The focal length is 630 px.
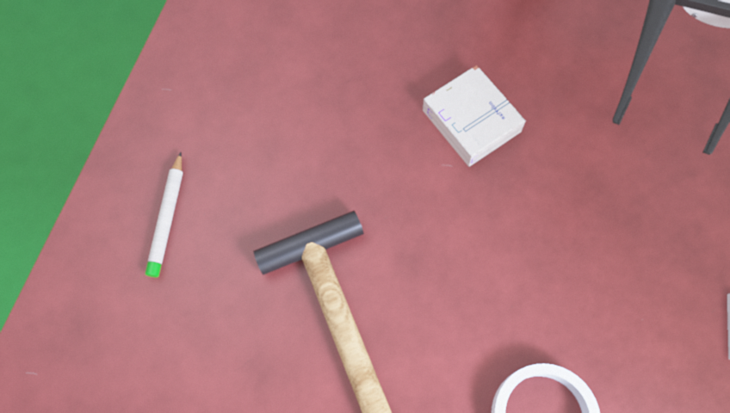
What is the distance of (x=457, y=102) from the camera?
67.3cm

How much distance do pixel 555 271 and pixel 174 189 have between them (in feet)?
1.326

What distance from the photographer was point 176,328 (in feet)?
2.074

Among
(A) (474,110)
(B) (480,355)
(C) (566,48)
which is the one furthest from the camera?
(C) (566,48)

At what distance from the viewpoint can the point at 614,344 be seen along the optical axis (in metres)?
0.608

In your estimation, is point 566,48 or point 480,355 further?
point 566,48

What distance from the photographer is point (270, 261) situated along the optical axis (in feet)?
2.054

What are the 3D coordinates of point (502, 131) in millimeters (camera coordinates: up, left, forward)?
(79, -143, 659)

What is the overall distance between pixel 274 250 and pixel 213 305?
0.277 feet

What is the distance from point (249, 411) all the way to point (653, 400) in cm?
38.0

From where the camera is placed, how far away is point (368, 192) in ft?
2.206

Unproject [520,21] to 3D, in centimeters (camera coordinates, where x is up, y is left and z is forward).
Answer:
(21.5, -18.1, 73.6)

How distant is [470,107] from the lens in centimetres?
67.0

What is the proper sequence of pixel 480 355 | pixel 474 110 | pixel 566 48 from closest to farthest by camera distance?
pixel 480 355 < pixel 474 110 < pixel 566 48

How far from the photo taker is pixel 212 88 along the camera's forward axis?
72.4 cm

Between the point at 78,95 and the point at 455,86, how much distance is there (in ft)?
4.825

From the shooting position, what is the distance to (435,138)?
69.0cm

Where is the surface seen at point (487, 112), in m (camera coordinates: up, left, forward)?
(0.100, -0.130, 0.667)

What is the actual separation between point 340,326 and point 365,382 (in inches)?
2.23

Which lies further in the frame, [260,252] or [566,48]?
[566,48]

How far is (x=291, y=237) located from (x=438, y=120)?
201mm

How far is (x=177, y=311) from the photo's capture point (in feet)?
2.092
